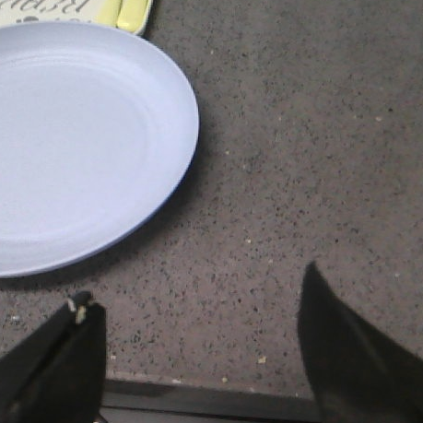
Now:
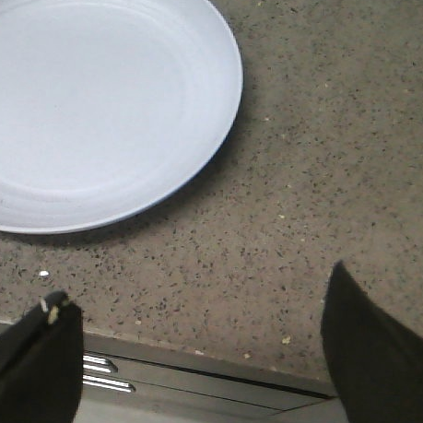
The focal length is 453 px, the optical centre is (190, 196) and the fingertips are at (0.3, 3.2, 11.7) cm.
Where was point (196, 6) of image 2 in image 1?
[152, 58]
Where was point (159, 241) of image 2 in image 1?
[130, 275]
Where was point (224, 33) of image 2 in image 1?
[179, 79]
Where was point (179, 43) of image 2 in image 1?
[139, 92]
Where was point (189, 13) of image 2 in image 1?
[146, 64]
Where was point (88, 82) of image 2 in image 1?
[54, 133]
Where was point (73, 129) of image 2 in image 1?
[40, 177]
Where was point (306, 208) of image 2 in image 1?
[271, 231]
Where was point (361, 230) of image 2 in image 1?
[326, 247]
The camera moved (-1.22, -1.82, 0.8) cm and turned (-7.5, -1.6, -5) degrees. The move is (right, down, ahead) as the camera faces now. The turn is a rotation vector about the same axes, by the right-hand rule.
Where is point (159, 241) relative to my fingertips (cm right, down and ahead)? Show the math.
Same point in image 1: (130, 275)
Lens distortion: small
With the camera's turn undone = (130, 275) rotated by (7.5, 1.6, 5) degrees = (140, 210)
Shift in y = 210 - 241 = -31 px
Pixels from centre = 210 - 196 = 14 px
Depth = (focal length * move down - pixels from centre * move ahead) / shift = (453 * (-1.82) - 14 * 0.8) / (-31) = (-824.46 - 11.2) / (-31) = -835.66 / (-31) = 27.0 cm
Right of the camera = (x - centre x) * depth / focal length = (159 - 190) * 27.0 / 453 = -1.8 cm
Down from the camera = (y - centre y) * depth / focal length = (241 - 196) * 27.0 / 453 = 2.7 cm
Offset = (right, down, depth) - fingertips = (-1.8, 2.7, 27.0) - (0.3, 3.2, 11.7) = (-2.1, -0.5, 15.3) cm
Is that point where the fingertips would close? no
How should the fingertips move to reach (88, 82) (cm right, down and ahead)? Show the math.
Same point in image 1: (54, 133)
Lens distortion: small
With the camera's turn undone = (54, 133) rotated by (7.5, 1.6, 5) degrees = (73, 60)
Shift in y = 60 - 82 = -22 px
Pixels from centre = 60 - 196 = -136 px
Depth = (focal length * move down - pixels from centre * move ahead) / shift = (453 * (-1.82) - (-136) * 0.8) / (-22) = (-824.46 - (-108.8)) / (-22) = -715.66 / (-22) = 32.5 cm
Right of the camera = (x - centre x) * depth / focal length = (88 - 190) * 32.5 / 453 = -7.3 cm
Down from the camera = (y - centre y) * depth / focal length = (82 - 196) * 32.5 / 453 = -8.2 cm
Offset = (right, down, depth) - fingertips = (-7.3, -8.2, 32.5) - (0.3, 3.2, 11.7) = (-7.6, -11.4, 20.8) cm
Is that point where the fingertips would close? no
